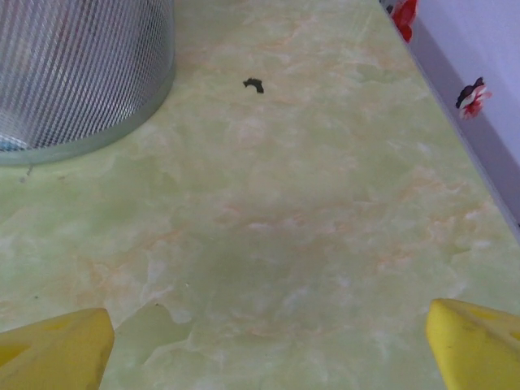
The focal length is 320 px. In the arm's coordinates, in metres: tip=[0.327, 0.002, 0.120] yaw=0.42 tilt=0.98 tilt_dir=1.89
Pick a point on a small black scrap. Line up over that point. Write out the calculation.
Small black scrap: pixel (252, 81)
Where the gripper would land: (242, 352)
Gap right in the picture ≈ 0.004 m
Gap up in the picture ≈ 0.227 m
Picture right, in the arm's axes = (cos(yaw), sin(yaw)) = (cos(0.42), sin(0.42)) = (0.913, 0.408)
Picture up, in the arm's axes = (-sin(yaw), cos(yaw)) = (-0.408, 0.913)
Move = gap right * picture right + gap up * picture up = 0.004 * (0.913, 0.408) + 0.227 * (-0.408, 0.913) = (-0.089, 0.209) m
New position = tip + move = (0.327, 0.002) + (-0.089, 0.209) = (0.238, 0.211) m
Distance to move = sqrt((-0.089)^2 + 0.209^2) = 0.227 m
Lined up to begin with (within 0.02 m)? 0.227 >= 0.02, so no
